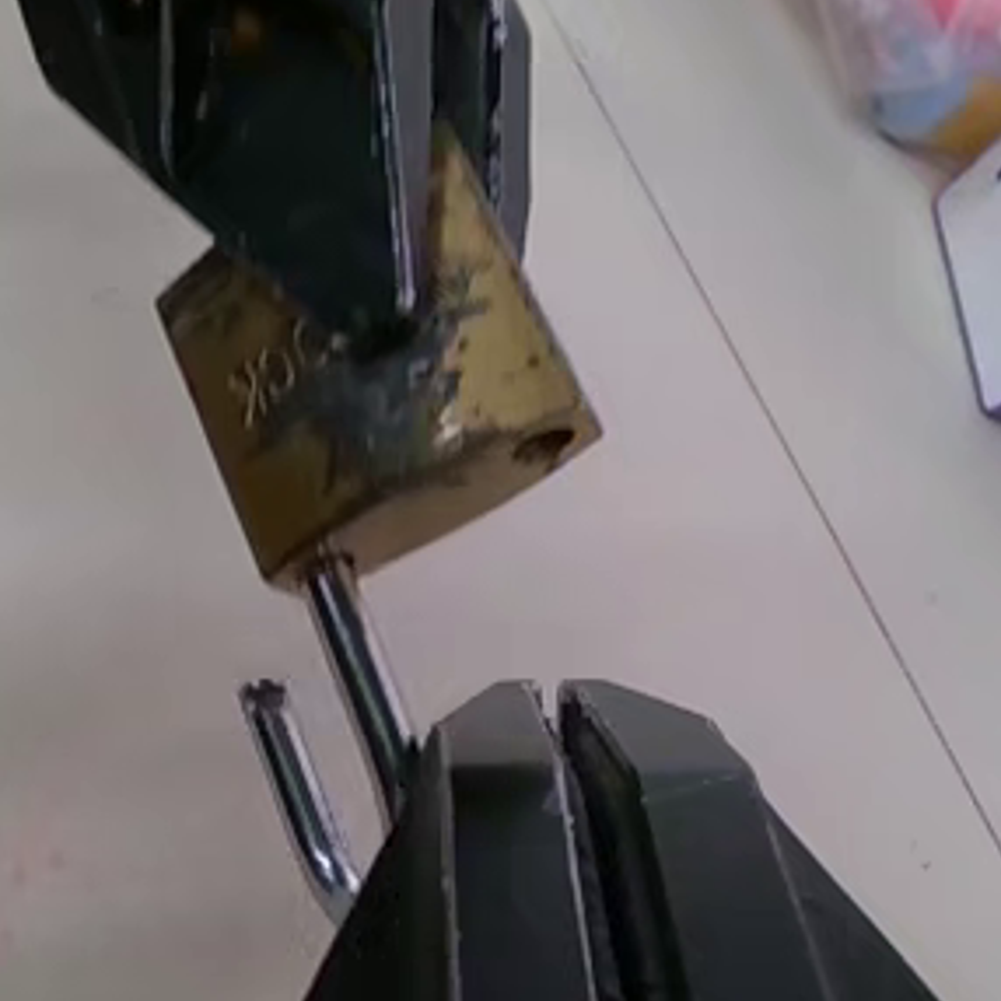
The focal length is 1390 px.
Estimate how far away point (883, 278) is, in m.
0.365
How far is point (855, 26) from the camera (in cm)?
37.7
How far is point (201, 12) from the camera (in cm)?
9.1
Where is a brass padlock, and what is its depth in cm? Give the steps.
Pixel: (348, 453)
Opposite edges: (213, 451), (529, 293)
Size in pixels = sqrt((529 - 213)^2 + (451 - 293)^2) = 353 px
True size: about 2.6 cm
Distance = focal length * true size / size in pixels = 1390 * 2.6 / 353 = 10.2 cm
